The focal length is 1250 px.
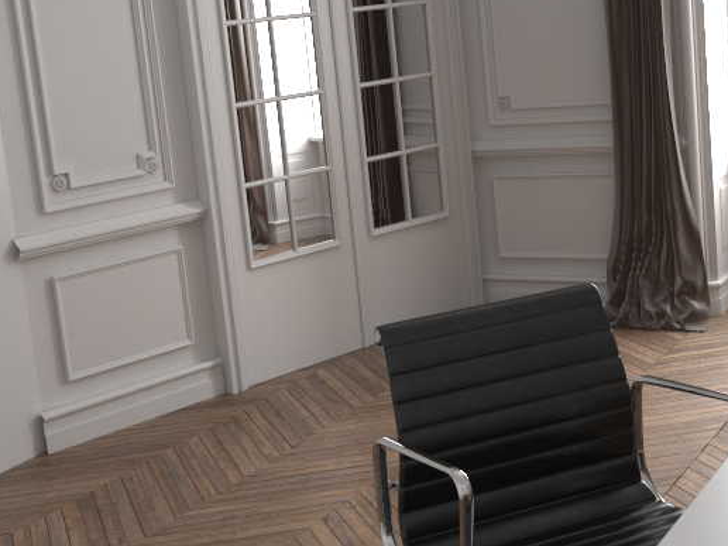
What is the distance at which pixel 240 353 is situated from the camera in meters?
5.15

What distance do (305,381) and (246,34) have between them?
1460mm

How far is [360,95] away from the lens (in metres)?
5.51

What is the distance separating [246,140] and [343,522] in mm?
1918

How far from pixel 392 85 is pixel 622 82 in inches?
39.9

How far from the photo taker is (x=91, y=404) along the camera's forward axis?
4716mm

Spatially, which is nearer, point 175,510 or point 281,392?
point 175,510

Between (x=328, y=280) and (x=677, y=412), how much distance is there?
169 cm

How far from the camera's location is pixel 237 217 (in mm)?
5113

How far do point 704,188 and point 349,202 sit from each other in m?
1.56

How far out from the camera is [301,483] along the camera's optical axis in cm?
411

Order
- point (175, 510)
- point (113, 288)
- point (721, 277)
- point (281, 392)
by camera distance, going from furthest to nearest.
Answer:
1. point (721, 277)
2. point (281, 392)
3. point (113, 288)
4. point (175, 510)

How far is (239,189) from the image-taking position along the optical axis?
5104 millimetres

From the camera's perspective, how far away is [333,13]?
5.36 meters

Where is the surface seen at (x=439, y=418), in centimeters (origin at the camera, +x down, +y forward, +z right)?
(26, 230, 14)

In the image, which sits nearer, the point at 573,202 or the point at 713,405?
the point at 713,405

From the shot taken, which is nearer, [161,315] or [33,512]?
[33,512]

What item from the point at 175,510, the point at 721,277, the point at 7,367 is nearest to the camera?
the point at 175,510

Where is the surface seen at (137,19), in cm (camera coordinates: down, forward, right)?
(-98, 474, -87)

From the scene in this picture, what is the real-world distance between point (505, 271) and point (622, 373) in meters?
3.74

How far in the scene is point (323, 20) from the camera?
534 cm

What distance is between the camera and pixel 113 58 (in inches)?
185

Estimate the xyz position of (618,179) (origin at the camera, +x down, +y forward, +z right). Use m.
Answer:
(-0.42, 5.64, 1.13)
